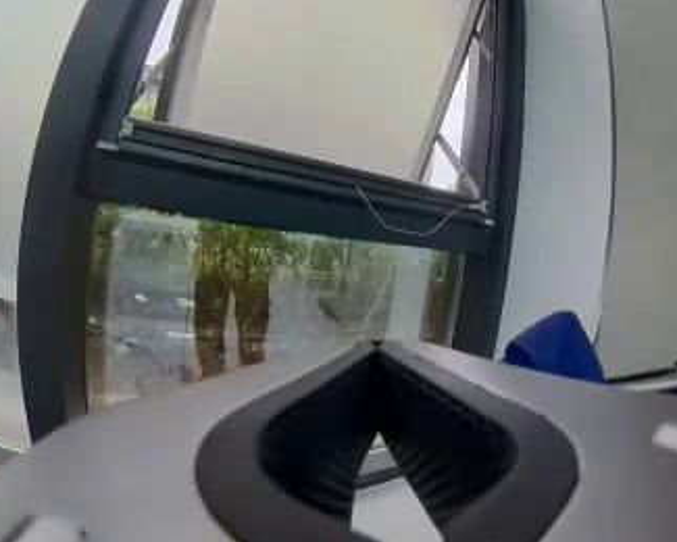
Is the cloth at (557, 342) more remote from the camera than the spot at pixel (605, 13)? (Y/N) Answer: N.
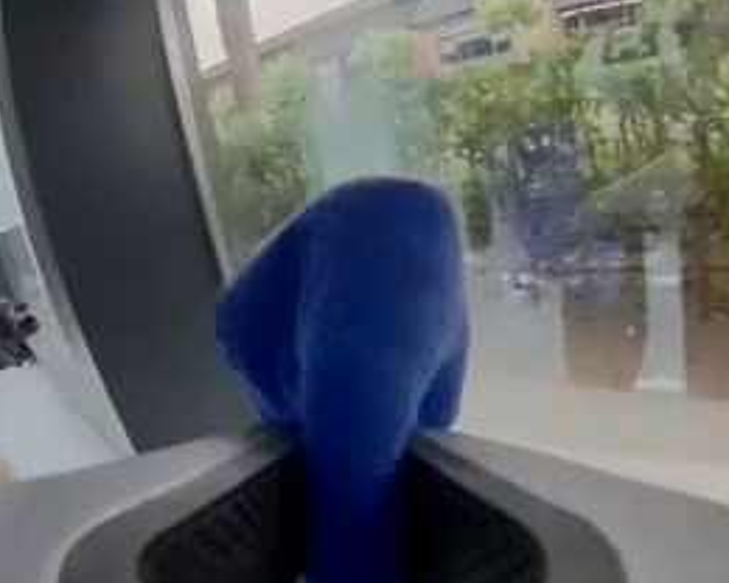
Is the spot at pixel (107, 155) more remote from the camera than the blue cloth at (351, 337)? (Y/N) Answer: Y.
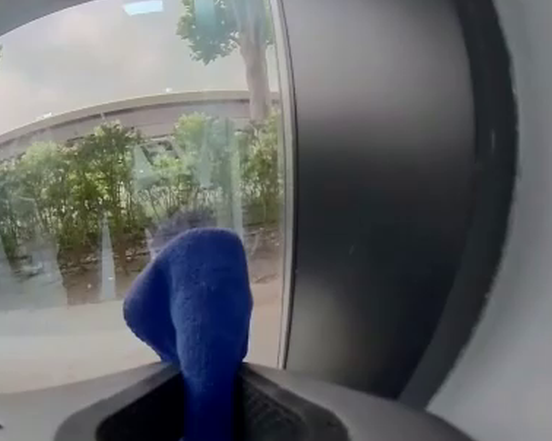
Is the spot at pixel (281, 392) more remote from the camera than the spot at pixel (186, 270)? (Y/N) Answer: N.
